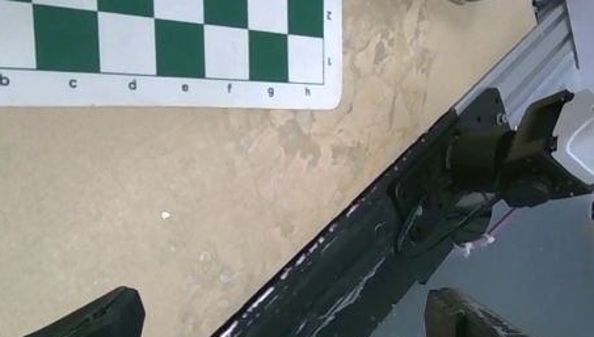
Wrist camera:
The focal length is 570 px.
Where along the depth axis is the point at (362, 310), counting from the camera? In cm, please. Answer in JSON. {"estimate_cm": 50.5}
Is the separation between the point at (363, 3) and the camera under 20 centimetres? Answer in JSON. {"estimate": false}
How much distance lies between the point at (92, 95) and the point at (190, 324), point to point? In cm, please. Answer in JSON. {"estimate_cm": 17.2}
